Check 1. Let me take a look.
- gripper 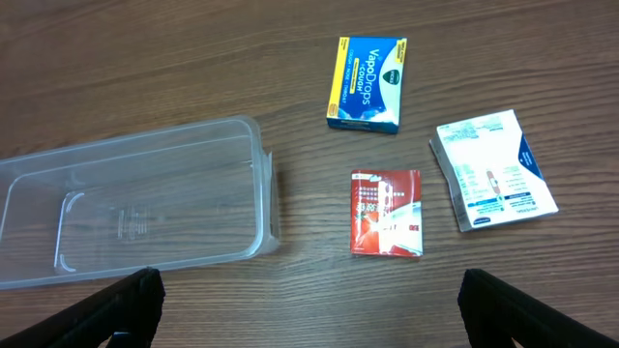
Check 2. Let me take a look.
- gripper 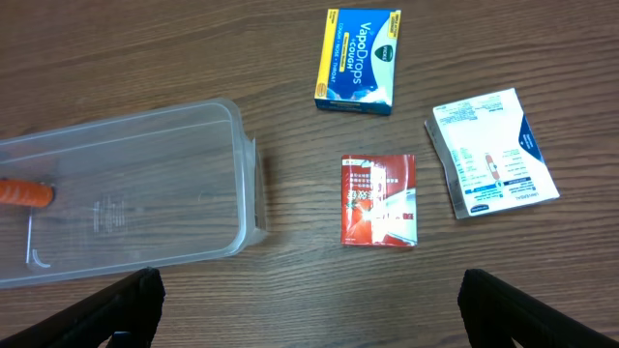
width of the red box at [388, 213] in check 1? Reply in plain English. Best guess: 69 mm.
